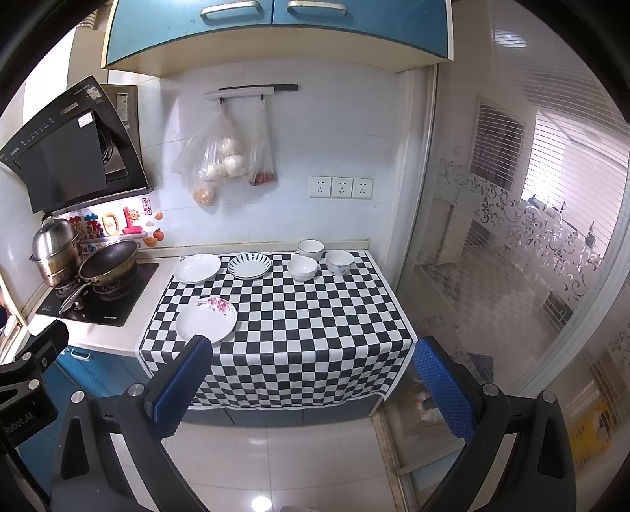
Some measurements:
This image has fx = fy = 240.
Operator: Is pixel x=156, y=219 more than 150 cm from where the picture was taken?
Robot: No.
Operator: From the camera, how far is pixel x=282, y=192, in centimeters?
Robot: Around 84.5 cm.
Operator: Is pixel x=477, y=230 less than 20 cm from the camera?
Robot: No.
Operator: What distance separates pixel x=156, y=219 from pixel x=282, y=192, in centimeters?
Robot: That's roughly 53.5 cm.
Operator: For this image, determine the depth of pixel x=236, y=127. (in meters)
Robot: Looks like 0.662 m.
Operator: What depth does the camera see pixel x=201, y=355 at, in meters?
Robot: Close to 0.094 m.
